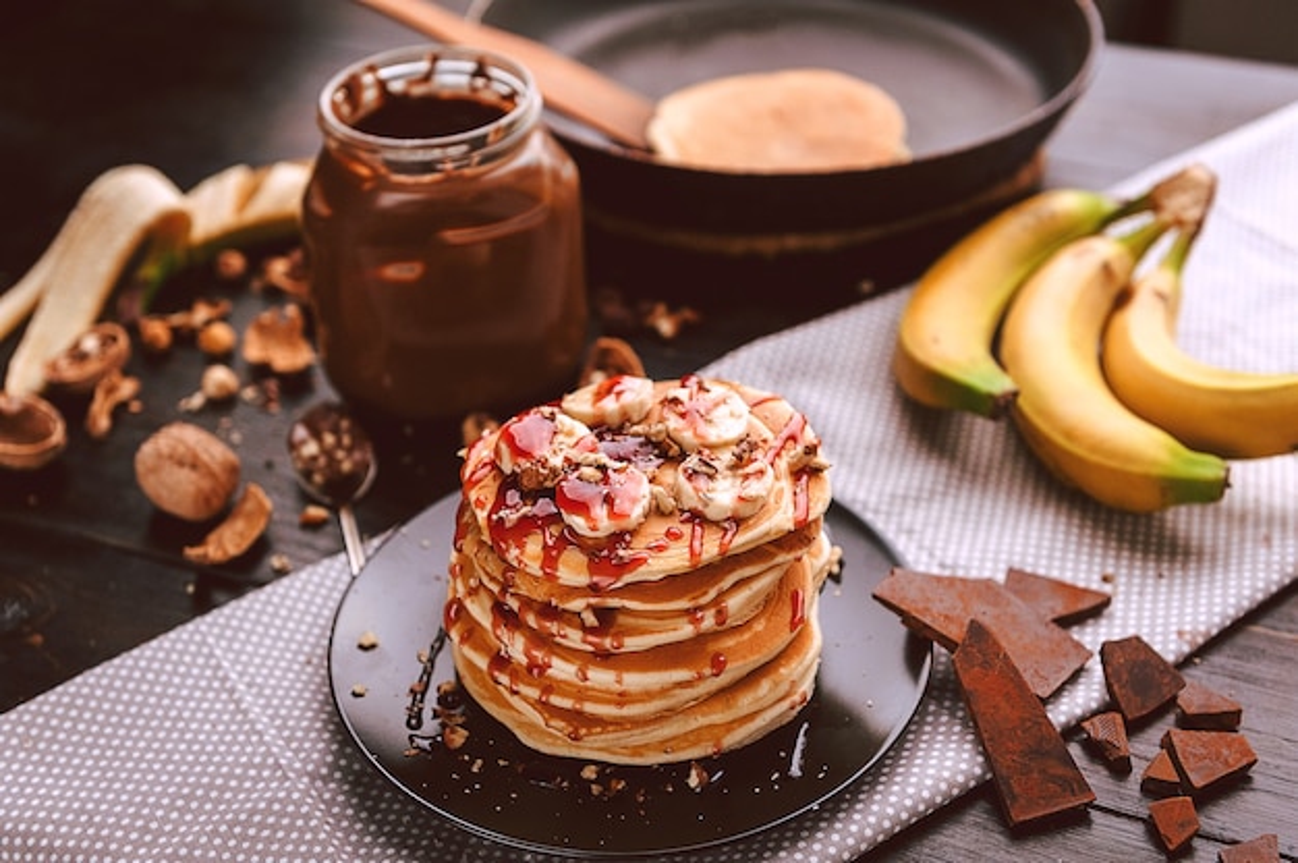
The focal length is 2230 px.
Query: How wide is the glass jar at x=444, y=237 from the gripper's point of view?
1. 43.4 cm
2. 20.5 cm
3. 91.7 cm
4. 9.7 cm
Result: 4. 9.7 cm
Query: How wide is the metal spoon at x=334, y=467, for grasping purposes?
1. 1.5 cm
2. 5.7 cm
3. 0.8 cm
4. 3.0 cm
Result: 4. 3.0 cm
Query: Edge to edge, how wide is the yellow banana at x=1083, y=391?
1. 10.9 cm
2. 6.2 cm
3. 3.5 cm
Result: 3. 3.5 cm
